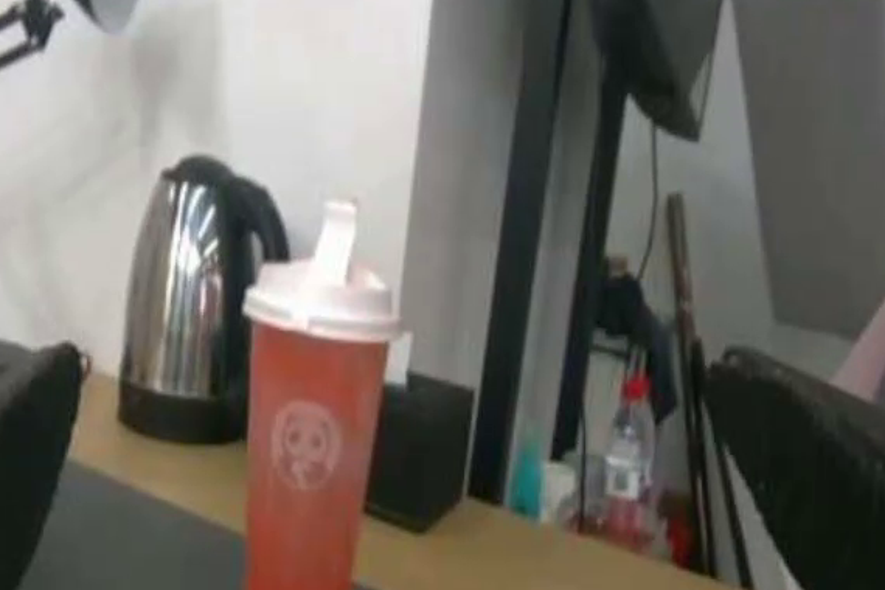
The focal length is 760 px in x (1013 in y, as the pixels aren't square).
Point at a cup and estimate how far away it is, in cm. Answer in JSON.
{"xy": [306, 510], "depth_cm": 41.1}
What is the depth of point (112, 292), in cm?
108.2
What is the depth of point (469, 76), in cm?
92.2
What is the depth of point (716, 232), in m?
2.645
